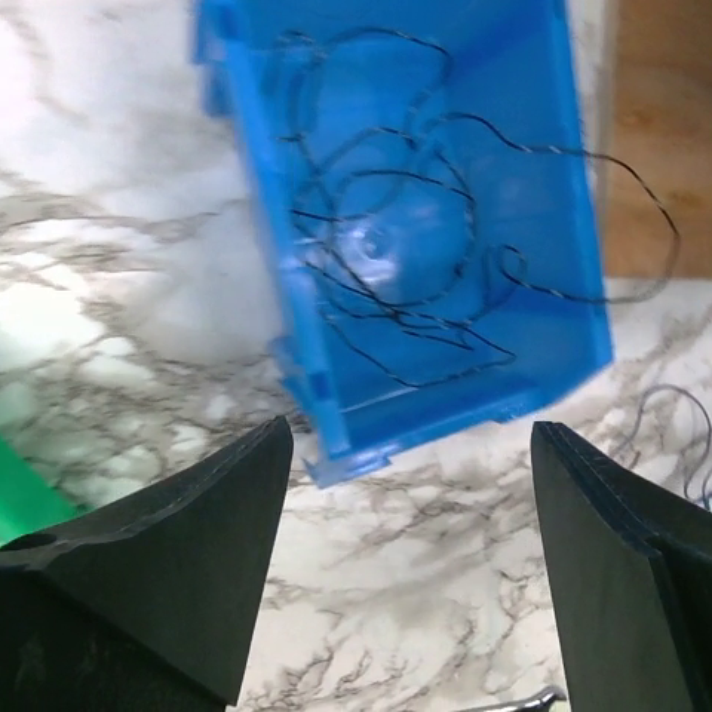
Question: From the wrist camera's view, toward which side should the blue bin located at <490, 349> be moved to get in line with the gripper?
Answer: left

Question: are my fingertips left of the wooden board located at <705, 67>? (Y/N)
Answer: Y

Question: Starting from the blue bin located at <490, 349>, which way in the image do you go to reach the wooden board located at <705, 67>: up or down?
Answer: up

